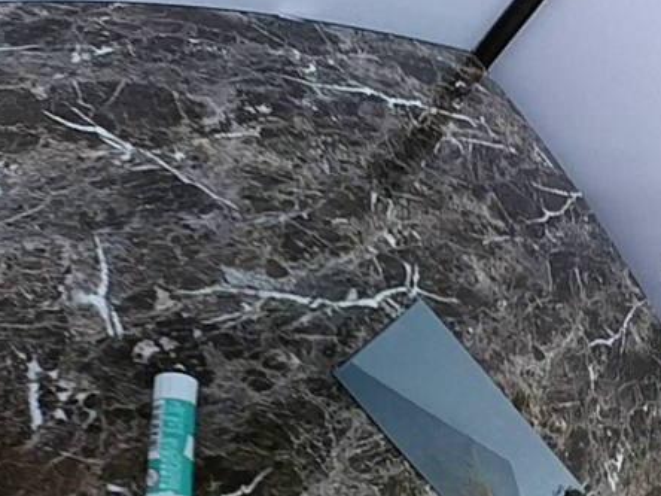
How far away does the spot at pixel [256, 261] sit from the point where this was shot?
The z-distance from the camera to the spot at pixel [256, 261] is 0.352 m.
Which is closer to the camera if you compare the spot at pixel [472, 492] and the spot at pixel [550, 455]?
Out of the spot at pixel [472, 492] and the spot at pixel [550, 455], closest to the camera is the spot at pixel [472, 492].
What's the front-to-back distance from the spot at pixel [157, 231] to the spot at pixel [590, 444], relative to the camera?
The difference in camera distance, the spot at pixel [590, 444] minus the spot at pixel [157, 231], is 0.062 m.
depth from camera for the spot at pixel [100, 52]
The distance between the lens and the spot at pixel [100, 52] is 0.403 m.
